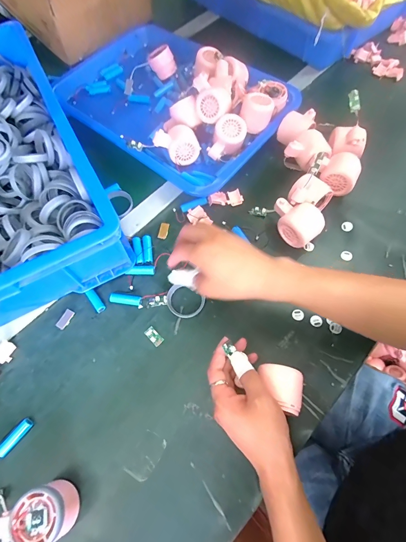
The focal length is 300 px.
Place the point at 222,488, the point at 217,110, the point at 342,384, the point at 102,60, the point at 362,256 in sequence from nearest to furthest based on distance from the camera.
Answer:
1. the point at 222,488
2. the point at 342,384
3. the point at 362,256
4. the point at 217,110
5. the point at 102,60

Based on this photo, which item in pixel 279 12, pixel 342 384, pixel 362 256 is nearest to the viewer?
pixel 342 384

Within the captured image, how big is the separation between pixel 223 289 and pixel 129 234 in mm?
244

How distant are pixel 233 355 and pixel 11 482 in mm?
322

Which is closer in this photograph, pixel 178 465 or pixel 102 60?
pixel 178 465

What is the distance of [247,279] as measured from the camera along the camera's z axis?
0.36 meters

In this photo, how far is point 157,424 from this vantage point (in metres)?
0.41

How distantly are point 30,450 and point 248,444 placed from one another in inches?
11.38

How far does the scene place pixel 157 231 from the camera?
0.53 m

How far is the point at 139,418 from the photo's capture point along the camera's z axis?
1.350 feet

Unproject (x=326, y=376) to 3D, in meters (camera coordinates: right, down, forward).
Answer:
(0.168, 0.143, 0.412)

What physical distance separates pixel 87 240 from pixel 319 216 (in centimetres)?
34.2

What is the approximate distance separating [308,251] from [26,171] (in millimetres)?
484

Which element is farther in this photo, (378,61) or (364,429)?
(378,61)

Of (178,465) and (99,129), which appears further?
(99,129)

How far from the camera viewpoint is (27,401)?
1.403 feet

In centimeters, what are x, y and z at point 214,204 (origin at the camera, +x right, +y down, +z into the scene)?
(2.0, -11.8, 53.9)

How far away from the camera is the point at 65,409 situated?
0.42 m

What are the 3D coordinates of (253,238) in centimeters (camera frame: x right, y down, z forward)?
(8.6, -5.5, 51.2)

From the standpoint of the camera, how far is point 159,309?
1.542 ft

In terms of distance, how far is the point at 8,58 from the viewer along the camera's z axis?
0.62 m

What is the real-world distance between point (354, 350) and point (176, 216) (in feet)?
1.15

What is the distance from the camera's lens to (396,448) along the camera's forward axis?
423mm
